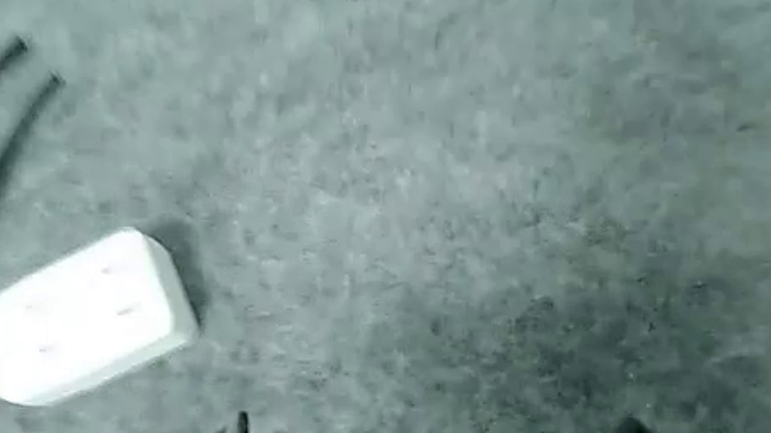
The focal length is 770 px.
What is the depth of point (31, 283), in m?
0.195
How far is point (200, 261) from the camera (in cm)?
20.7
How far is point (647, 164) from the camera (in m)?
0.185
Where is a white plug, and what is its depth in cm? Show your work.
Location: (106, 309)
Edge pixels: (47, 267), (103, 382)
Size in pixels = sqrt((103 - 47)**2 + (382 - 267)**2) = 128 px
Actual size ~ 3.2 cm
Depth = focal length * actual size / size in pixels = 770 * 3.2 / 128 = 19.2 cm
